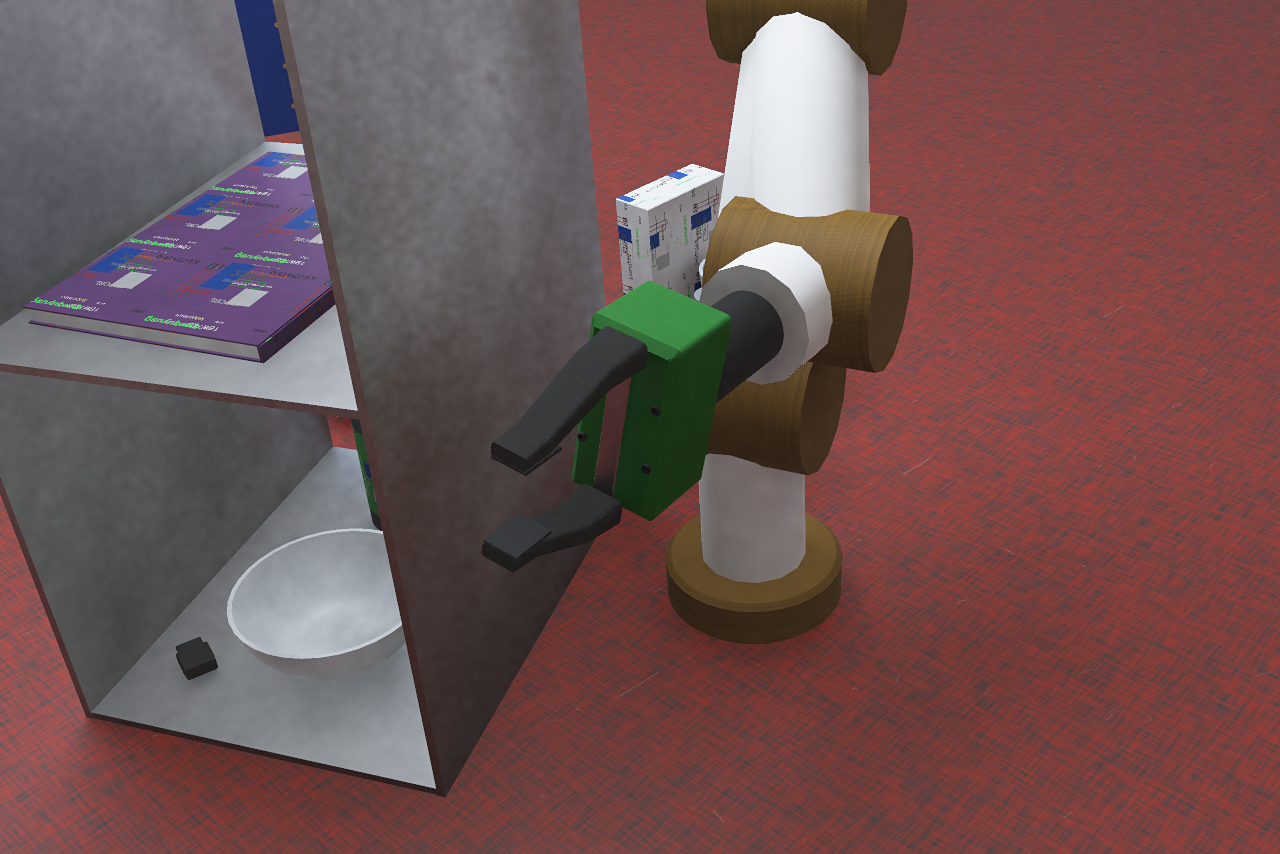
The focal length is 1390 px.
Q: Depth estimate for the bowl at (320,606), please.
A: 968 mm
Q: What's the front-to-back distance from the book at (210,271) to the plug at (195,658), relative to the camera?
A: 123 mm
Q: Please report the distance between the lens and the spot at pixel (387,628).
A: 949 mm
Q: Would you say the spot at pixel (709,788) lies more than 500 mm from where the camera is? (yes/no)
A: Yes
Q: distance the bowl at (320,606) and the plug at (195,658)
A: 89 mm
